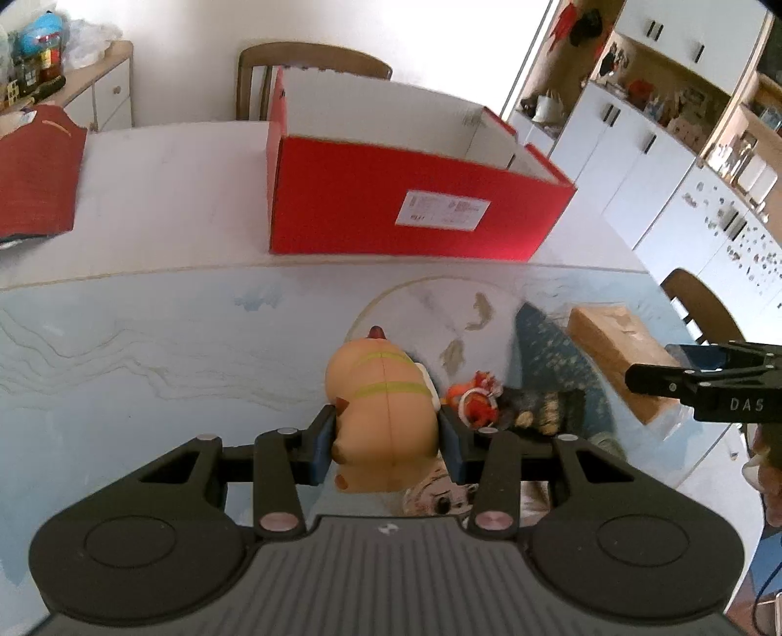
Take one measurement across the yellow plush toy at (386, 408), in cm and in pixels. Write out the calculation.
Physical span ≈ 3.6 cm
Edges: (337, 413), (434, 404)
Apparent span = √((434 − 337)² + (413 − 404)²) = 97 px
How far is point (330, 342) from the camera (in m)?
0.254
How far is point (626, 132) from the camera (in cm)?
167.5
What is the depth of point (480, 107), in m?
0.417
